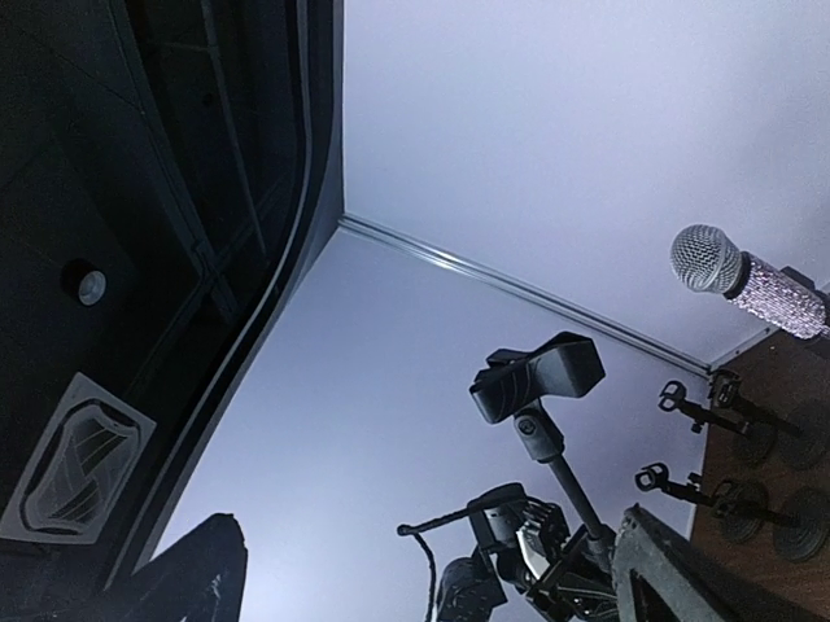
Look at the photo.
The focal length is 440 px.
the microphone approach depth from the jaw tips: 18.9 centimeters
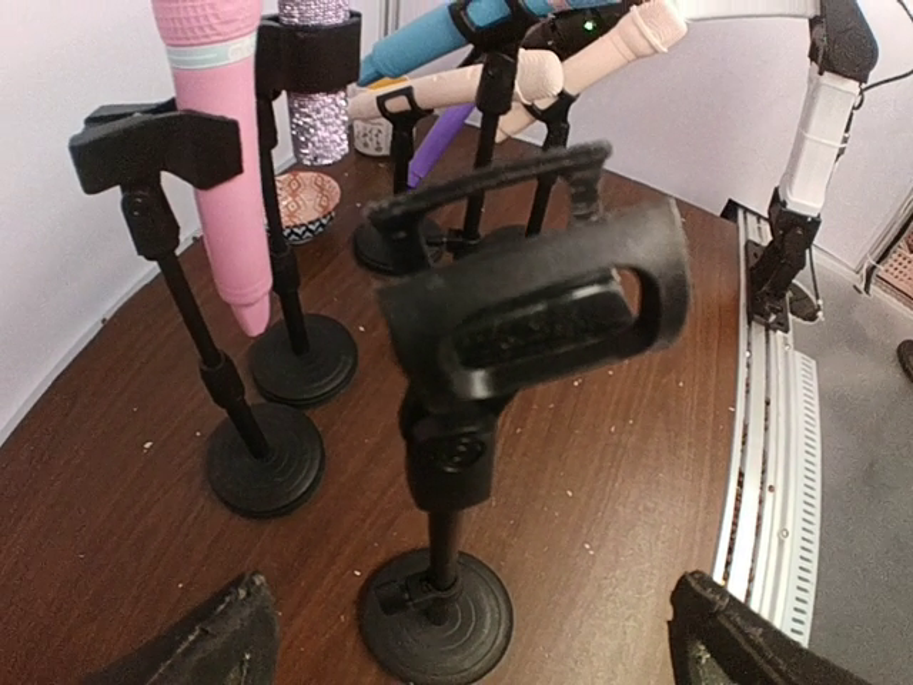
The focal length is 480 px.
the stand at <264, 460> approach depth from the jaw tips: 24.1 centimeters
